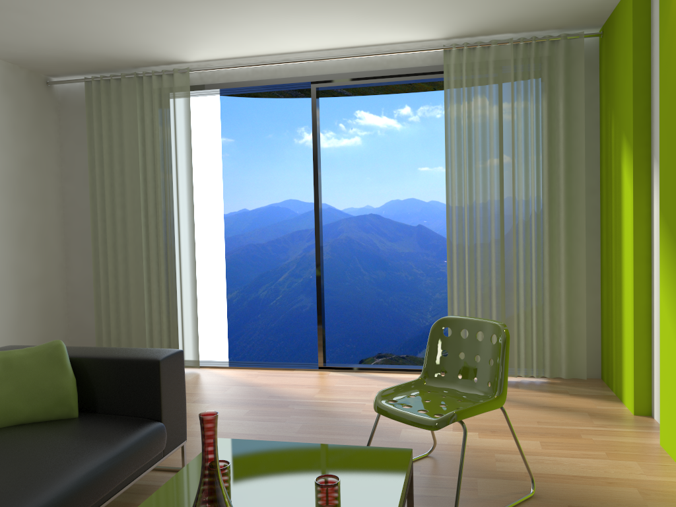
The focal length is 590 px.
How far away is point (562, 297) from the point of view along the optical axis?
14.5 feet

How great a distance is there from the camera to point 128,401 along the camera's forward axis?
2755 mm

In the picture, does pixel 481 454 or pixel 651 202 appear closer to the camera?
pixel 481 454

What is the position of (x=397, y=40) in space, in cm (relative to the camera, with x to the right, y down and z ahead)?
(46, -164, 450)

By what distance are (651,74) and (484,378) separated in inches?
86.4

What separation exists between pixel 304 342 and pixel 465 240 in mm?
7081

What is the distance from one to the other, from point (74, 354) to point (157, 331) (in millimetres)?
2327

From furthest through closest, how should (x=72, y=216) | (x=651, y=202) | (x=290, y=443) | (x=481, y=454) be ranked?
(x=72, y=216) > (x=651, y=202) > (x=481, y=454) > (x=290, y=443)

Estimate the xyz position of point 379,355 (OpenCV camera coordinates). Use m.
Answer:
(0.79, 1.94, 11.15)

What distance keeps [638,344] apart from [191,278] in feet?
11.3

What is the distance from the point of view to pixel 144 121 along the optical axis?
5113mm

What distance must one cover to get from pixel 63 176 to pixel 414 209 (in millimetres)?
6777

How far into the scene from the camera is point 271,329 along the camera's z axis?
11132 millimetres

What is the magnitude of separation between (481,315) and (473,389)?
1.87 metres

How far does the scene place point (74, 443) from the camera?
234cm

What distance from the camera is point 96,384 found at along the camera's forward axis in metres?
2.79

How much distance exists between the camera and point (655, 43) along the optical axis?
343 cm

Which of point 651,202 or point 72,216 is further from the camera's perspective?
point 72,216

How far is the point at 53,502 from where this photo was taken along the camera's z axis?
1.95m

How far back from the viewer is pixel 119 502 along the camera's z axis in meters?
2.63

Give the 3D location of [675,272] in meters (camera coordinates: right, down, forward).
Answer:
(1.66, 0.10, 2.88)

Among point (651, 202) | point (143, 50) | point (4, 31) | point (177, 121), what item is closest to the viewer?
point (651, 202)

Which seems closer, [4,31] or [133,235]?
[4,31]
